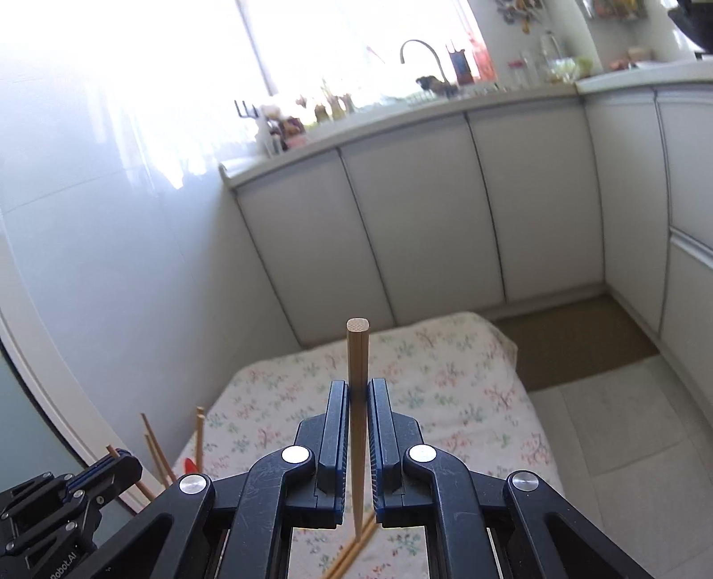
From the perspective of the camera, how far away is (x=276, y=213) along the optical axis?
1.038 meters

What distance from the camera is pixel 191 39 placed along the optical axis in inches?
32.51

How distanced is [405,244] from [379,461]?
0.984 m

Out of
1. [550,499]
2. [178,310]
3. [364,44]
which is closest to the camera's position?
[550,499]

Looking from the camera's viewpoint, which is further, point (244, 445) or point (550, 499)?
point (244, 445)

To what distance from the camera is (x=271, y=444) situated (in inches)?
19.96

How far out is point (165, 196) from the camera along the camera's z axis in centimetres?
72.7

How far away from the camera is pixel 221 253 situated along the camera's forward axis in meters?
0.927

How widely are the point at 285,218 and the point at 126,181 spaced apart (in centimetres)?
53.7

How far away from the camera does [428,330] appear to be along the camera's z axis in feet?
2.113

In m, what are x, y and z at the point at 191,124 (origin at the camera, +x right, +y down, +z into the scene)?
(-0.521, -0.551, 0.843)

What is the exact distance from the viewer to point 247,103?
1.174 meters

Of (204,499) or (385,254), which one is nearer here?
(204,499)

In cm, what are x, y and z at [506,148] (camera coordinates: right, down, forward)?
(43.0, -44.1, 82.2)

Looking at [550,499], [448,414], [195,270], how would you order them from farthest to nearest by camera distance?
[195,270] > [448,414] > [550,499]

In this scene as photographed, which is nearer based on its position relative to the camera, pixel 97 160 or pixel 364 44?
pixel 97 160

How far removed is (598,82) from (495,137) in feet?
1.198

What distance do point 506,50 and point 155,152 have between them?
4.675ft

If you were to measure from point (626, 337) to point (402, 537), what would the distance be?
925mm

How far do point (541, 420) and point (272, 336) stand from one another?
872 millimetres

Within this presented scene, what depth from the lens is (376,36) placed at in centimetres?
120.8

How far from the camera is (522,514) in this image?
0.043 m

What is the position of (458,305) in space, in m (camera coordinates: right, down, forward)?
(0.337, 0.018, 1.080)
